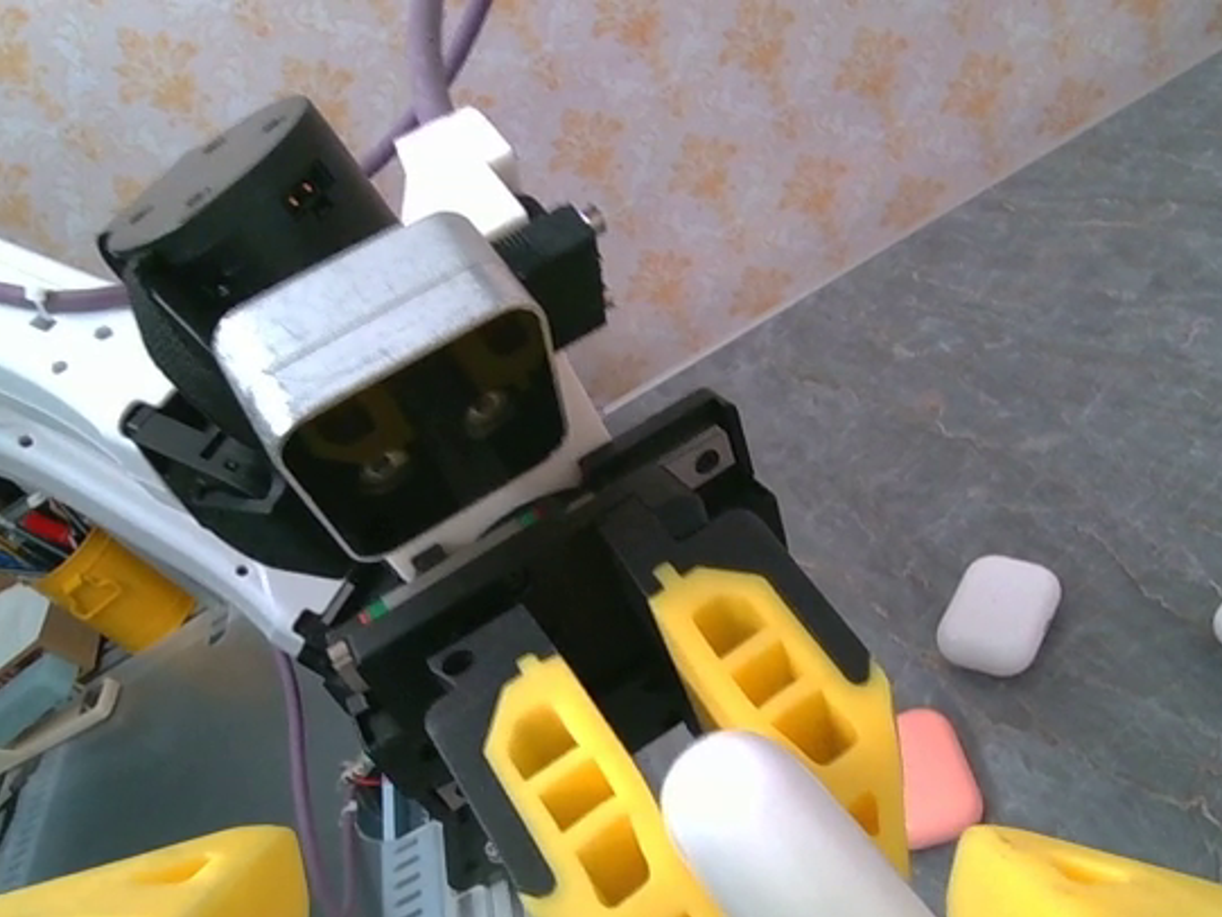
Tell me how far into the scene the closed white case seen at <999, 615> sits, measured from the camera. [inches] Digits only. 16.0
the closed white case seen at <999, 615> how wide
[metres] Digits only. 0.045
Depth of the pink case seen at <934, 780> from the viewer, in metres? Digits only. 0.373
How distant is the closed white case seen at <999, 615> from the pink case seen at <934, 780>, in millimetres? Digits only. 85
